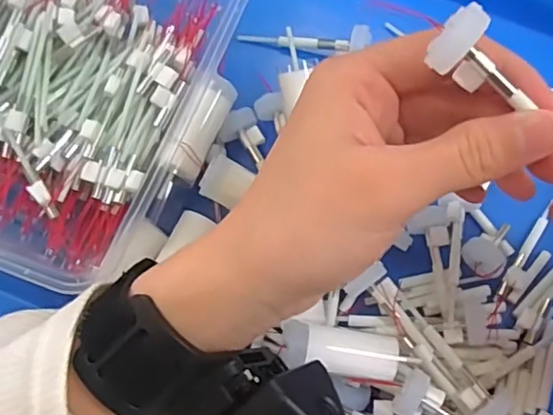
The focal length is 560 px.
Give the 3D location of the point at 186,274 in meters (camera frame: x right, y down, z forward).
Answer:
(-0.028, 0.022, 0.181)

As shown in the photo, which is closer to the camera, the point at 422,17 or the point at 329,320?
the point at 329,320

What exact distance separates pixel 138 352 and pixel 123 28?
157 mm

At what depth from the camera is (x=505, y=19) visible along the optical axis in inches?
12.45

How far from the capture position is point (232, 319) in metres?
0.185

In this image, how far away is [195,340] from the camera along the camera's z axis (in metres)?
0.187

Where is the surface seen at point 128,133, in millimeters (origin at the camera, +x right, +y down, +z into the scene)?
(-63, -31, 255)

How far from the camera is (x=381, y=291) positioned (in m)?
0.246

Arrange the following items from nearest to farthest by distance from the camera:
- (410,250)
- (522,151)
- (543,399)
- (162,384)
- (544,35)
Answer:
(522,151) < (162,384) < (543,399) < (410,250) < (544,35)

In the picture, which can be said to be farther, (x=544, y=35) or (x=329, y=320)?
(x=544, y=35)

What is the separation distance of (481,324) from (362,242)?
105mm

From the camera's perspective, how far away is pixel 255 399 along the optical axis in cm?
18.9

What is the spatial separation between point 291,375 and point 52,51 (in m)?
0.173

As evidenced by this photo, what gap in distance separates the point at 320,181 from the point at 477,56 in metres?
0.059

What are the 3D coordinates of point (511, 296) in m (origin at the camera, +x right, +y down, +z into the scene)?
(0.113, 0.043, 0.256)

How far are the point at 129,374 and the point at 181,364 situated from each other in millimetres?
17

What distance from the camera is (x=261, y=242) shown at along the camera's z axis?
0.171 meters

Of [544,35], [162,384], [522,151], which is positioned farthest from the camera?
[544,35]

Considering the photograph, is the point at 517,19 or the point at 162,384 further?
the point at 517,19

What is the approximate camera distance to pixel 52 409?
0.578ft

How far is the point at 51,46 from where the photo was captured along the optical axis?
0.846ft

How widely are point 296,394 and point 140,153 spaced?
12.9 centimetres

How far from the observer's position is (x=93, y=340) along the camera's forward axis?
7.42 inches
